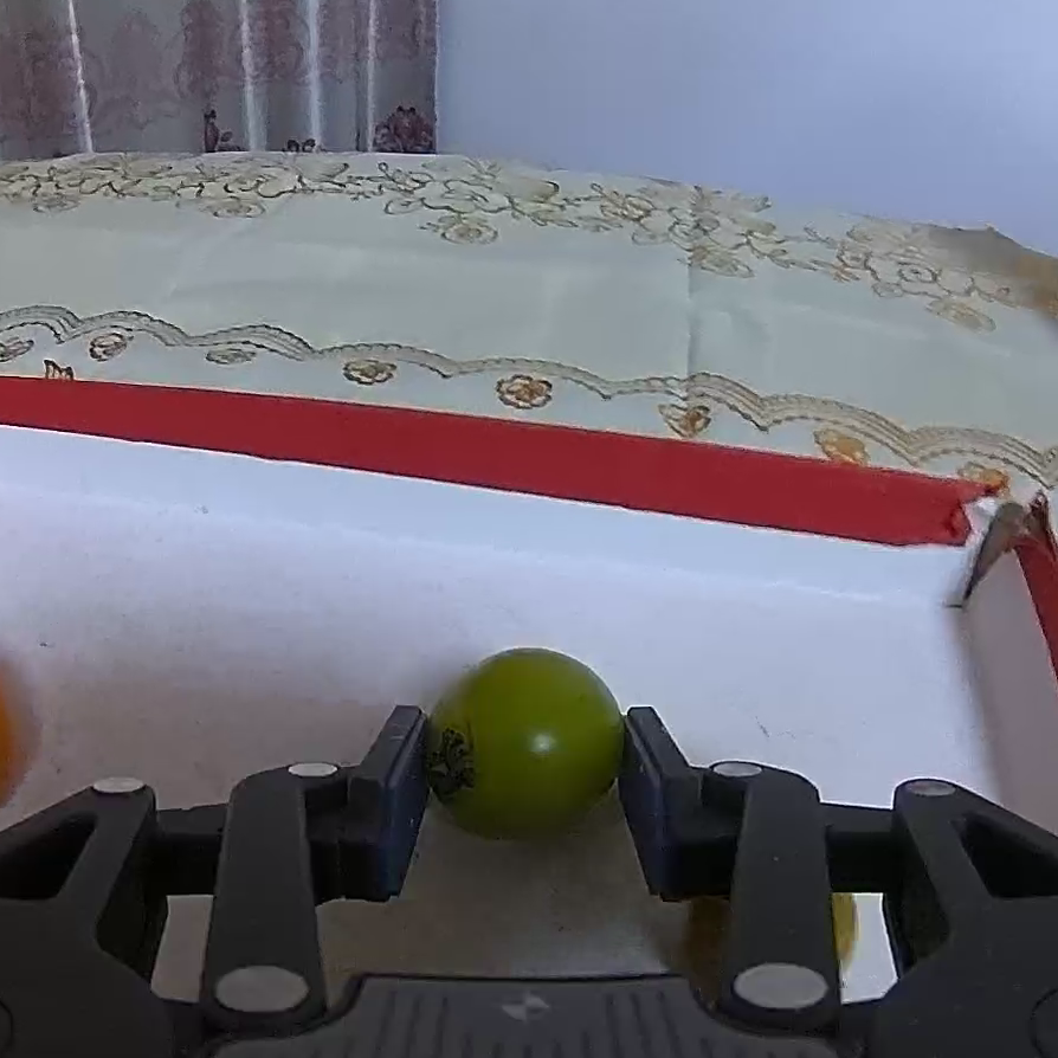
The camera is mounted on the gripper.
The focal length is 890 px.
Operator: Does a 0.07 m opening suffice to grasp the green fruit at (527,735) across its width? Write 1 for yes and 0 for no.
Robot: 1
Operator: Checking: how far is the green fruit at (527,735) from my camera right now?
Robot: Roughly 123 mm from the viewpoint.
